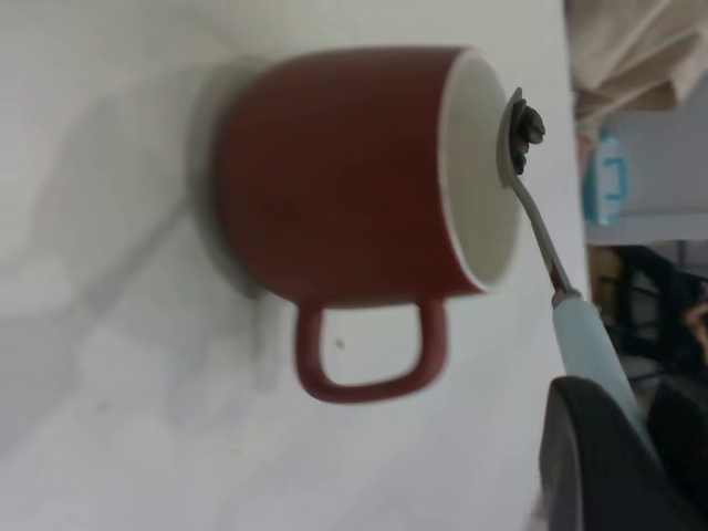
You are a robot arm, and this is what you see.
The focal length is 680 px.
closest between pixel (690, 118) and pixel (377, 74): pixel (377, 74)
pixel (652, 131) distance to camera: 135.6 cm
distance pixel (499, 511) to pixel (322, 123): 39.6 cm
front-most of pixel (322, 123), pixel (456, 506): pixel (322, 123)
